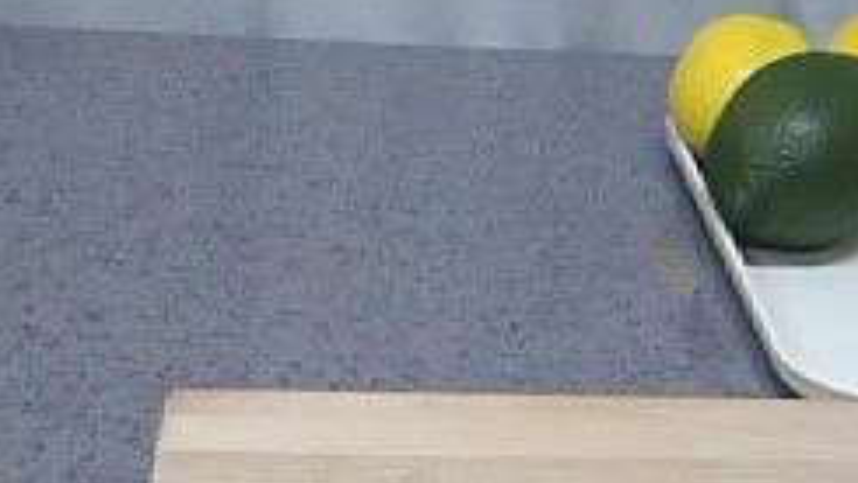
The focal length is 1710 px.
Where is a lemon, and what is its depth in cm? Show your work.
Location: (730, 43)
Edge pixels: (675, 116), (776, 19)
Apparent size = √((776 - 675)² + (116 - 19)²) = 140 px
Actual size ≈ 5.5 cm
Distance from the camera = focal length × actual size / apparent size = 1710 × 5.5 / 140 = 67.2 cm
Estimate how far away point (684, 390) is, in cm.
52.9
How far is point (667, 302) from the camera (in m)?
0.586
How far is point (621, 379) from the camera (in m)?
0.534
